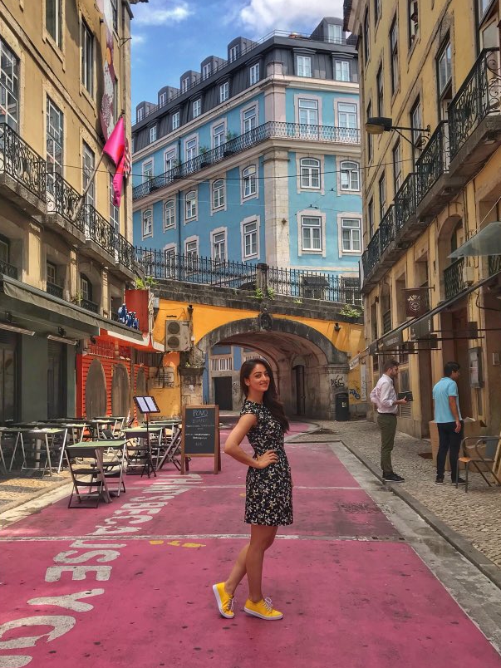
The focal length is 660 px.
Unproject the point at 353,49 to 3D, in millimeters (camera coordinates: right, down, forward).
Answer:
(5955, -16478, 38689)

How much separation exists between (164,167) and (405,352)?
3171 cm

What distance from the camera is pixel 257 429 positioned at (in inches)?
158

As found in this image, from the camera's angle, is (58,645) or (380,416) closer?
(58,645)

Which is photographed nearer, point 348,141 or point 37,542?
point 37,542

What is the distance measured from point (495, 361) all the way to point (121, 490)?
6.56m

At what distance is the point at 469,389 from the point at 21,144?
10534 mm

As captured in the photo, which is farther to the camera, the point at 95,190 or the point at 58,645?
the point at 95,190

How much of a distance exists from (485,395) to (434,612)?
25.9 ft

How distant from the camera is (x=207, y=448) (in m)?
11.2

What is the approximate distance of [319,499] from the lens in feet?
27.1

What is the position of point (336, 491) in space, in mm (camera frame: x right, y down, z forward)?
(1166, 2128, 8959)

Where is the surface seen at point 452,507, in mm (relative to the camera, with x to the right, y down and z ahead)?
(2254, 1937, 7443)

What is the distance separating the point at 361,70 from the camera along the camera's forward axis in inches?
1028

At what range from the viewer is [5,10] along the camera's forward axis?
12822mm

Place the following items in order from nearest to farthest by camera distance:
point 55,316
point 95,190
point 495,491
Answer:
point 495,491
point 55,316
point 95,190

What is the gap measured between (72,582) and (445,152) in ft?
37.1

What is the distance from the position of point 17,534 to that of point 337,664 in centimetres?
421

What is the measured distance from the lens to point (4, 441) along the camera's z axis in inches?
431

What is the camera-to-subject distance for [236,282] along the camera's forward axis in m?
29.7

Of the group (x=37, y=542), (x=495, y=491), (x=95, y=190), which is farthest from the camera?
(x=95, y=190)

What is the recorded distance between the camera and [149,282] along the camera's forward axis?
75.0ft

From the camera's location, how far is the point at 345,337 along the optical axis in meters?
28.7
